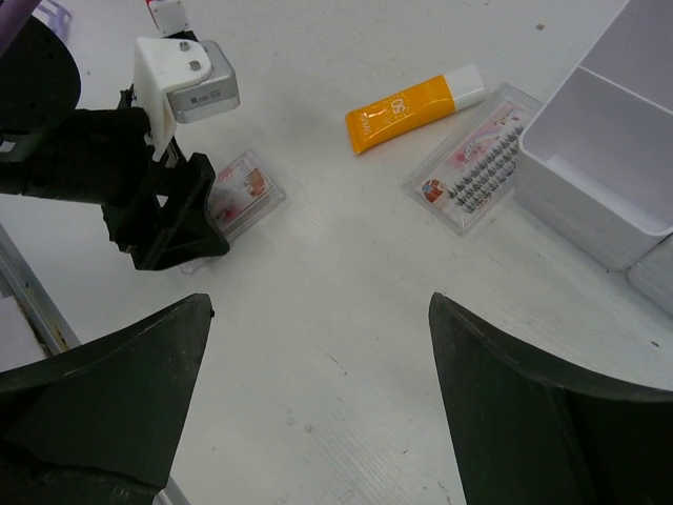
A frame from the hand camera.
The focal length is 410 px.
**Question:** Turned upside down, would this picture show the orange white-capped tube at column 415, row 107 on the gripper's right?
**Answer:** no

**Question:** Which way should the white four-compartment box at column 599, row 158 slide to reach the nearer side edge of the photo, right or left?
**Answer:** right

